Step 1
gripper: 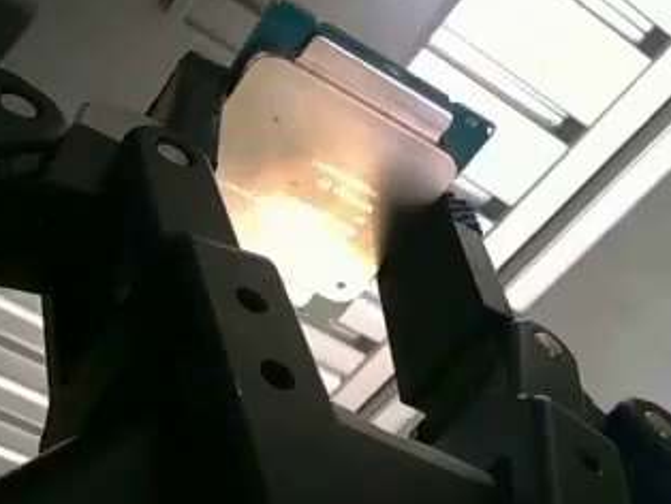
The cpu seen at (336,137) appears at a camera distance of 13.6 centimeters.
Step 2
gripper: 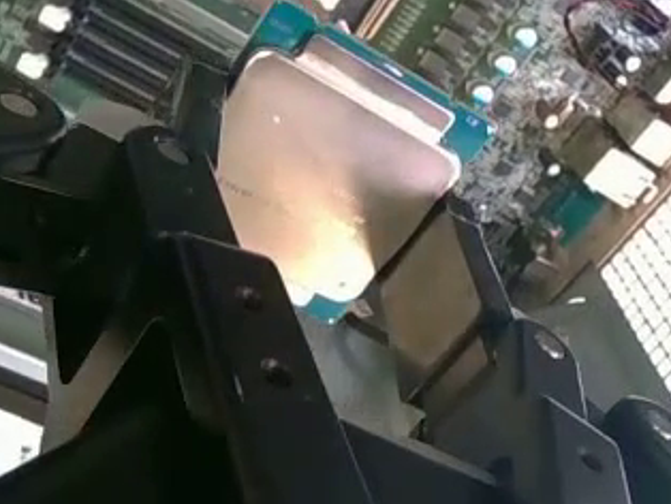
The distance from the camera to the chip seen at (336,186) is 14.5 centimeters.
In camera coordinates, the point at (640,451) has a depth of 11.1 centimeters.
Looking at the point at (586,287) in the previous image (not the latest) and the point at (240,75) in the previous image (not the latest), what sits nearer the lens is the point at (240,75) in the previous image (not the latest).
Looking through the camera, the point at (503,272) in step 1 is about 33.3 centimeters away.
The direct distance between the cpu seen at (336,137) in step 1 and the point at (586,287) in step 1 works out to 134.8 centimeters.
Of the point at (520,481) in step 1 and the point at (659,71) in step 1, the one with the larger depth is the point at (659,71) in step 1.
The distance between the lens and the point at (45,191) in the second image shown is 9.8 centimeters.
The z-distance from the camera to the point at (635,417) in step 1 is 11.4 centimeters.
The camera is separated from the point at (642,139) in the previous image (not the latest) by 30.1 centimeters.
